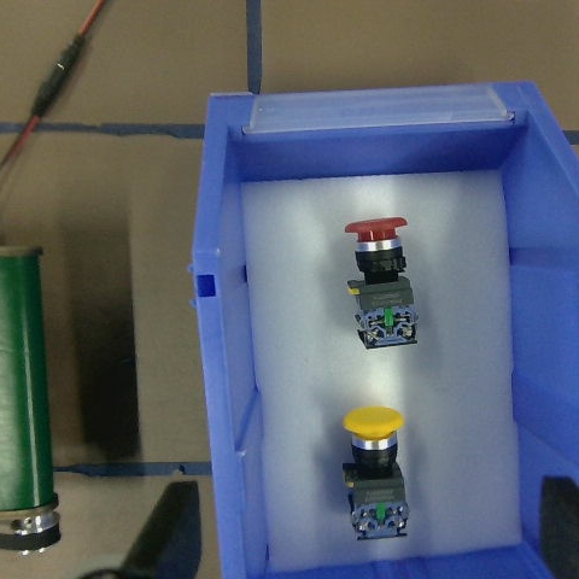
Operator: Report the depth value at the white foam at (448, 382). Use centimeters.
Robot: 39cm
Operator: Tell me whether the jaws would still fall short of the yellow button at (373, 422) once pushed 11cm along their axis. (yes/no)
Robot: Yes
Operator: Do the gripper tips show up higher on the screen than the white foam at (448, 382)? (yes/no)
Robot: No
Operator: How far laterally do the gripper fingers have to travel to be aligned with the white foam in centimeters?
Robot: Right by 7cm
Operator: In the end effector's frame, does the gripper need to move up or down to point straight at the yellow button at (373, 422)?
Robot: Down
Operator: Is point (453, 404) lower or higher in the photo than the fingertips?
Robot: Higher
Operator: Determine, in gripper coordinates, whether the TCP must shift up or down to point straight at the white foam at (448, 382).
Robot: Down
